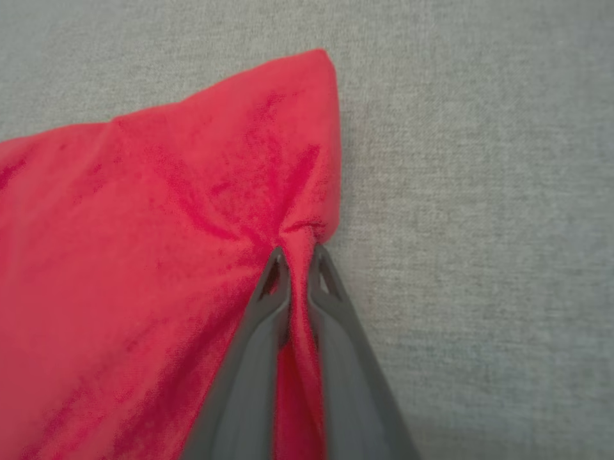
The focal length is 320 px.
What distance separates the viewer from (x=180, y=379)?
0.11m

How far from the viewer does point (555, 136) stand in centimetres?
11.1

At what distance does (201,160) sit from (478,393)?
0.418ft

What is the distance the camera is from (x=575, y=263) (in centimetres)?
10.0

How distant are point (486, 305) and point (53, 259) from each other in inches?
6.85

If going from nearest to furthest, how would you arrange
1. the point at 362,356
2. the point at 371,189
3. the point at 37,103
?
the point at 362,356
the point at 371,189
the point at 37,103

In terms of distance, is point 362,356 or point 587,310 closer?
point 362,356

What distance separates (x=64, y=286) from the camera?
129mm

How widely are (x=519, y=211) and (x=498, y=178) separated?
1.3 cm

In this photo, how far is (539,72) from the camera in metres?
0.12

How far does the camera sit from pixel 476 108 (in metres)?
0.12

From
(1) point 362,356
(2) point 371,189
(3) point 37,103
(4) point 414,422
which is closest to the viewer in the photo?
(1) point 362,356

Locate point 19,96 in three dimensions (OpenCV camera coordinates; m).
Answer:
(-0.174, -0.082, 0.172)

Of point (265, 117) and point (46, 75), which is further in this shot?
point (46, 75)

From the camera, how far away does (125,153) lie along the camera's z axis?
14.0cm

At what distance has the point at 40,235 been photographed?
136 mm

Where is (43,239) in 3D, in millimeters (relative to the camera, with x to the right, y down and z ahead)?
(-122, 5, 135)

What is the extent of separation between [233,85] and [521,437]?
0.511 ft

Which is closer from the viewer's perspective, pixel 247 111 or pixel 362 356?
pixel 362 356

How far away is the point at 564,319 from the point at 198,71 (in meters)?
0.17

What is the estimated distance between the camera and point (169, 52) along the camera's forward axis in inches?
6.10

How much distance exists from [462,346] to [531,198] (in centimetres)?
5.4

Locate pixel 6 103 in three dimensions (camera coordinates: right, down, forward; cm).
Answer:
(-18.5, -7.9, 17.4)
